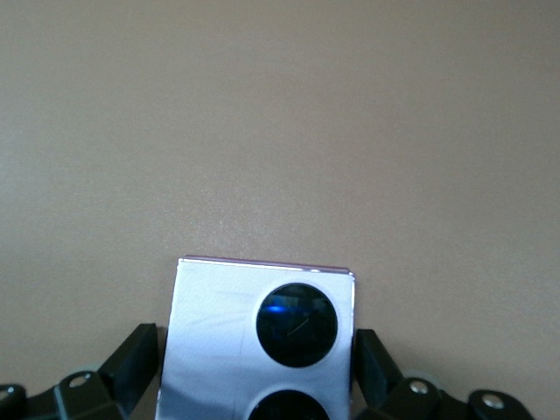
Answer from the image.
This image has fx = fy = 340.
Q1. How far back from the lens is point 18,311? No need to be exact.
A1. 157mm

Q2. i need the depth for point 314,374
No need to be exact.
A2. 137mm

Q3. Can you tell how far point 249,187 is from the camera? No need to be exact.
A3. 170mm

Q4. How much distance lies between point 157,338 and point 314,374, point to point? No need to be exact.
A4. 71mm

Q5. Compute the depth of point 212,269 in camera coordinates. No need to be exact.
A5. 149mm

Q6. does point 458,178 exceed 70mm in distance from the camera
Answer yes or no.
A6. yes

